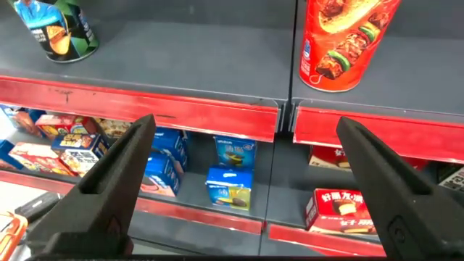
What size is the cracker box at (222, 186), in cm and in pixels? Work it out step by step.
Actual span ≈ 9.4 cm
Edge pixels: (206, 185), (251, 189)
Span in the image = √((251 - 206)² + (189 - 185)²) = 45 px
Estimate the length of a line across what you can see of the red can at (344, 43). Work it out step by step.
Actual span ≈ 6.3 cm
Edge pixels: (303, 38), (375, 47)
Span in the image = √((375 - 303)² + (47 - 38)²) = 73 px
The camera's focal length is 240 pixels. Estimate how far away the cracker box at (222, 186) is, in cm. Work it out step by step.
Distance from the camera = focal length · actual span / span in the image = 240 · 9.4 / 45 = 50.1 cm
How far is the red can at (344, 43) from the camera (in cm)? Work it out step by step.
Distance from the camera = focal length · actual span / span in the image = 240 · 6.3 / 73 = 20.7 cm
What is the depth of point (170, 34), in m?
0.335
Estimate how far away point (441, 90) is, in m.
0.239
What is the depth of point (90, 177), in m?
0.082
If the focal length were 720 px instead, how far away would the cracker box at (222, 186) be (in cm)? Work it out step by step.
Distance from the camera = focal length · actual span / span in the image = 720 · 9.4 / 45 = 150.4 cm
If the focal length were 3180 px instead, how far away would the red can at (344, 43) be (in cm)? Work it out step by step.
Distance from the camera = focal length · actual span / span in the image = 3180 · 6.3 / 73 = 274.4 cm
